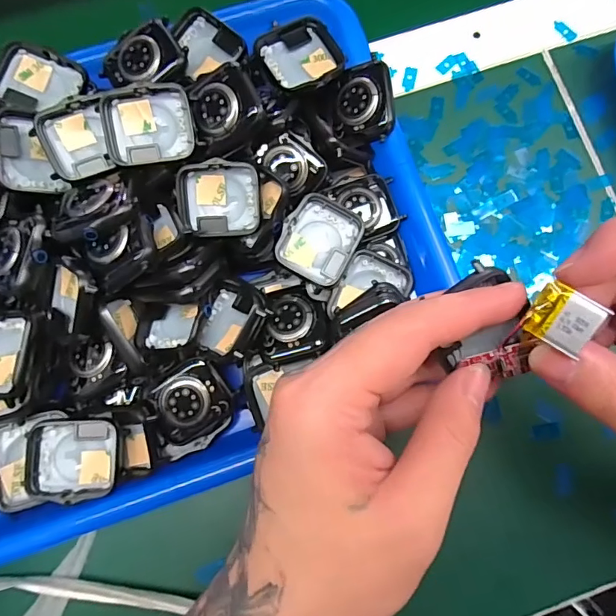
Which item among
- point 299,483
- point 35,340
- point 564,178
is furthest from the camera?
point 564,178

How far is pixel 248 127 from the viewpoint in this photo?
235mm

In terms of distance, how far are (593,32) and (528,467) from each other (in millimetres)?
273

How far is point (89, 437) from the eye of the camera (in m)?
0.244

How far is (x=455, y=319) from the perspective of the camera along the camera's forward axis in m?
0.149

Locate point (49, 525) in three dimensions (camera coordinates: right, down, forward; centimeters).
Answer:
(-12.3, 10.4, 23.7)

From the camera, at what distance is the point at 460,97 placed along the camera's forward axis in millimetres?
287

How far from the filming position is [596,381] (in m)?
0.151

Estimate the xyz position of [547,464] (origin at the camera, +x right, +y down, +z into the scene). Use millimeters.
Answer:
(135, 88, 261)

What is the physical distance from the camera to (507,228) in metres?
0.274

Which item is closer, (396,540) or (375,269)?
(396,540)

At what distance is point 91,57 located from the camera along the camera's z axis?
10.44 inches

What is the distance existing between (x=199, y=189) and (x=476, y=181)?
6.45 inches

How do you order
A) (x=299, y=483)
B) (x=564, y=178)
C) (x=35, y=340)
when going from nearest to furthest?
(x=299, y=483) → (x=35, y=340) → (x=564, y=178)

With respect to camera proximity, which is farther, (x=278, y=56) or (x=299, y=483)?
(x=278, y=56)

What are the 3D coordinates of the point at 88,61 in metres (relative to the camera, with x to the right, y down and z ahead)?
(-0.122, -0.138, 0.264)

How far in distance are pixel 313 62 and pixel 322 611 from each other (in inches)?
10.08

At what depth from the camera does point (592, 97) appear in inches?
11.12

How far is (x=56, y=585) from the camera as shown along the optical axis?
0.822ft

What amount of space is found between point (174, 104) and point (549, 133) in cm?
22.2

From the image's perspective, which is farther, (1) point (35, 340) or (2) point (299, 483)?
(1) point (35, 340)

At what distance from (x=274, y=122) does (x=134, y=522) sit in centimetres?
23.9

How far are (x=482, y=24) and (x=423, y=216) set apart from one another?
0.488ft
